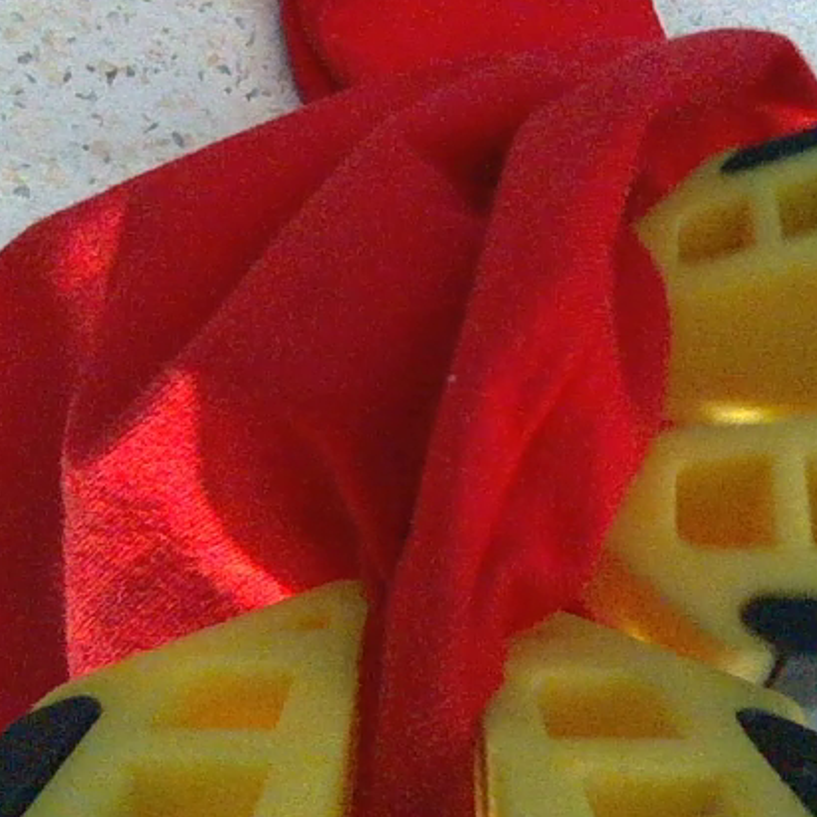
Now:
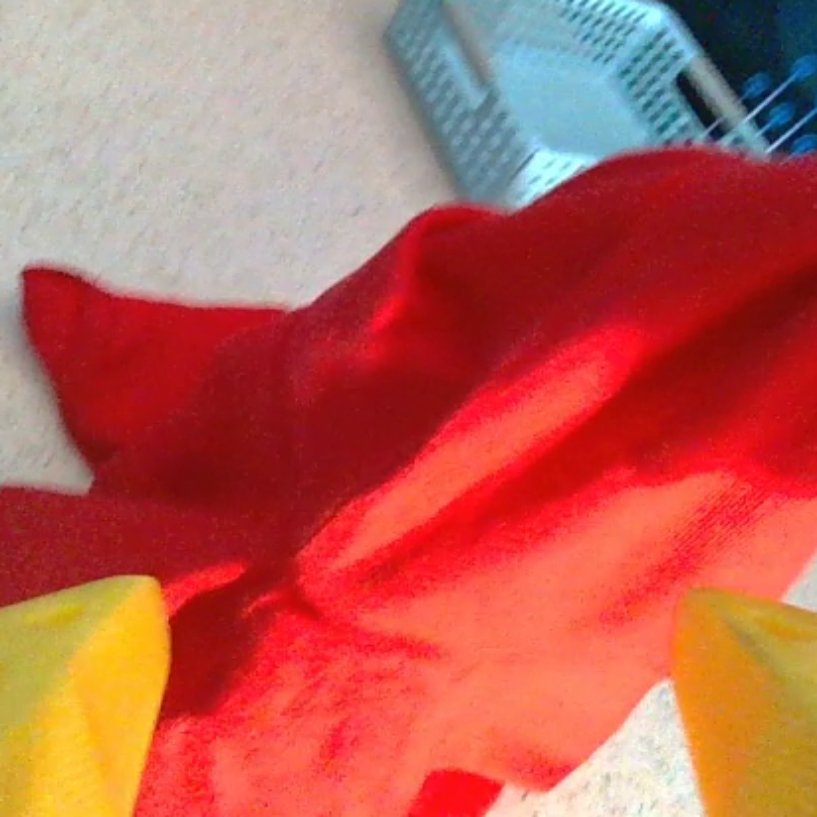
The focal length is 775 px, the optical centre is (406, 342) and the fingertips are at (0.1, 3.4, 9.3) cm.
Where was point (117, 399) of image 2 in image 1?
[387, 8]
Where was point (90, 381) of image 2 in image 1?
out of view
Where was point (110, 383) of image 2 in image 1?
out of view
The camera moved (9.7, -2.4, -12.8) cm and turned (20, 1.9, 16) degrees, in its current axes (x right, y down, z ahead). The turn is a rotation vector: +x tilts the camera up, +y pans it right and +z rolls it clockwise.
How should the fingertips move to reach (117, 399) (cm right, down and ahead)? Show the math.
In image 1: (387, 8)
Lens distortion: small
With the camera's turn undone = (387, 8) rotated by (-20, -1.9, -16) degrees = (315, 313)
Shift in x = 315 - 117 = 198 px
Pixels from centre = 315 - 406 = -91 px
Depth = (focal length * move right - pixels from centre * move ahead) / shift = (775 * 9.7 - (-91) * (-12.8)) / 198 = (7517.5 - 1164.8) / 198 = 6352.7 / 198 = 32.1 cm
Right of the camera = (x - centre x) * depth / focal length = (117 - 406) * 32.1 / 775 = -12.0 cm
Down from the camera = (y - centre y) * depth / focal length = (399 - 342) * 32.1 / 775 = 2.4 cm
Offset = (right, down, depth) - fingertips = (-12.0, 2.4, 32.1) - (0.1, 3.4, 9.3) = (-12.1, -1.0, 22.8) cm
Between the fingers? no
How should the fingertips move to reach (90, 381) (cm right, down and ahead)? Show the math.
In image 1: out of view, so can't triangulate
Depth by eye ≈ 32.4 cm
Right of the camera = (x - centre x) * depth / focal length = (90 - 406) * 32.4 / 775 = -13.2 cm
Down from the camera = (y - centre y) * depth / focal length = (381 - 342) * 32.4 / 775 = 1.6 cm
Offset = (right, down, depth) - fingertips = (-13.2, 1.6, 32.4) - (0.1, 3.4, 9.3) = (-13.3, -1.8, 23.1) cm
Between the fingers? no
